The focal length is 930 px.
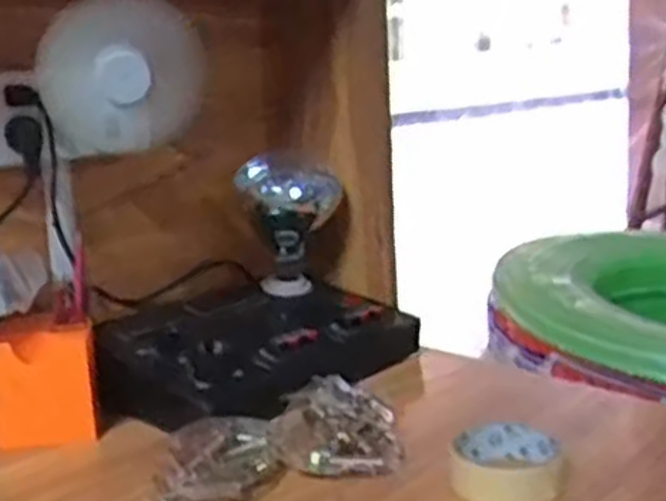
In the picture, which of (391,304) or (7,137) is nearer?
(7,137)

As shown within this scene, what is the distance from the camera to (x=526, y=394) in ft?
2.952

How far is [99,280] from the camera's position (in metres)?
1.018

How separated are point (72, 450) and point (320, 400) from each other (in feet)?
0.717

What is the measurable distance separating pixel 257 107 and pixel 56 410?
478 mm

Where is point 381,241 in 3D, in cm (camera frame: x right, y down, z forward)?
(5.5, -1.0, 106.5)

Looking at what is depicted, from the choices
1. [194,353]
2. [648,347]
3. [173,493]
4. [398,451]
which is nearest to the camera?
[173,493]

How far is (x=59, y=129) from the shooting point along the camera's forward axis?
851 mm

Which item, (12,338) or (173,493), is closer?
(173,493)

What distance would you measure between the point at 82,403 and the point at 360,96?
1.518ft

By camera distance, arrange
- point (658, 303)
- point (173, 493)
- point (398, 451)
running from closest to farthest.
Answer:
1. point (173, 493)
2. point (398, 451)
3. point (658, 303)

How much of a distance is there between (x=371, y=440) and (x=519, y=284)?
481mm

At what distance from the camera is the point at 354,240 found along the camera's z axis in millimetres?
1091

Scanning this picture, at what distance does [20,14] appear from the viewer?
0.841 m

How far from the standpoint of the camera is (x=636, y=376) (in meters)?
1.001

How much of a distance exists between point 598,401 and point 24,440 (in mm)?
532

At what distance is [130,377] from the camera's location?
0.903m

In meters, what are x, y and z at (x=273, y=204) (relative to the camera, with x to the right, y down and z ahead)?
(-0.066, -0.050, 1.022)

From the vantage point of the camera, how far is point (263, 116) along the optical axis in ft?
3.717

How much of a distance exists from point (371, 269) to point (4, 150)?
0.439 m

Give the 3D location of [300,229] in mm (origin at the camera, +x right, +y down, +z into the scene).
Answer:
(-37, -24, 1043)

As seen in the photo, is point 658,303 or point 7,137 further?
point 658,303

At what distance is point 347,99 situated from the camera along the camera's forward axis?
1.062 m
